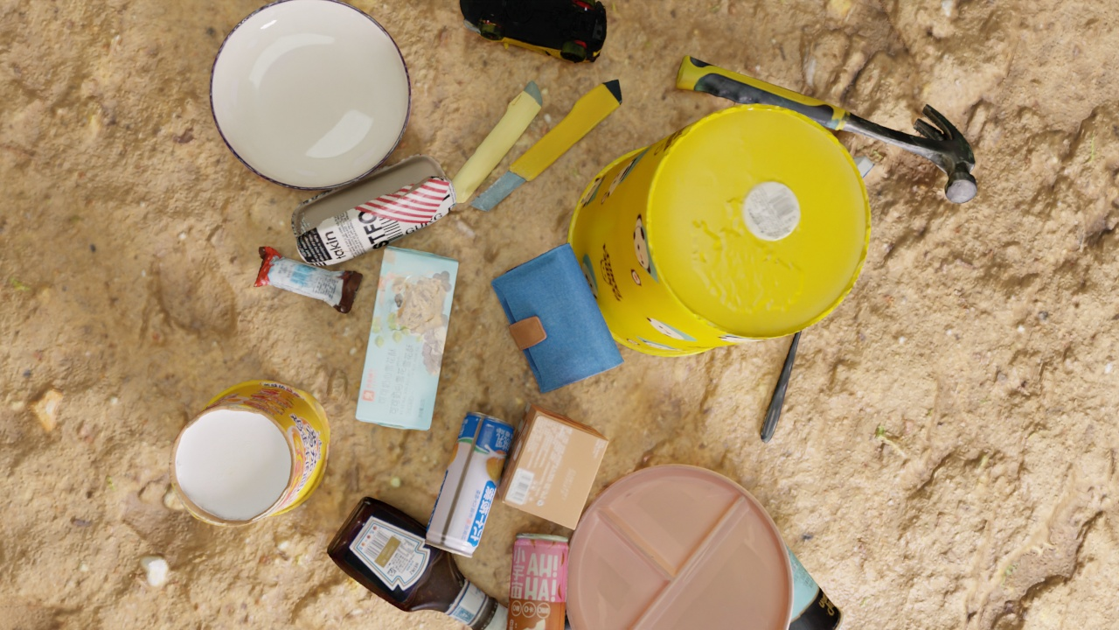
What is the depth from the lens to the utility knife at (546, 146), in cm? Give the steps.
Opposite edges: (476, 208), (620, 85)
True span across the line of sight ≈ 19.8 cm
Span in pixels = √((620 − 476)² + (208 − 85)²) = 189 px
Focal length ≈ 800 px
Distance from the camera = focal length × true span / span in pixels = 800 × 19.8 / 189 = 83.8 cm
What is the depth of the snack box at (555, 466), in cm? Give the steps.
Opposite edges: (570, 419), (533, 514)
True span across the line of sight ≈ 10.2 cm
Span in pixels = √((570 − 533)² + (514 − 419)²) = 102 px
Distance from the camera = focal length × true span / span in pixels = 800 × 10.2 / 102 = 80.0 cm
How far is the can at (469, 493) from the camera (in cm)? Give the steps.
Opposite edges: (492, 417), (447, 551)
True span across the line of sight ≈ 14.0 cm
Span in pixels = √((492 − 447)² + (551 − 417)²) = 141 px
Distance from the camera = focal length × true span / span in pixels = 800 × 14.0 / 141 = 79.4 cm
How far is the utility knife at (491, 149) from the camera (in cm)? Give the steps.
Opposite edges: (538, 88), (455, 197)
True span across the line of sight ≈ 14.2 cm
Span in pixels = √((538 − 455)² + (197 − 88)²) = 137 px
Distance from the camera = focal length × true span / span in pixels = 800 × 14.2 / 137 = 82.9 cm
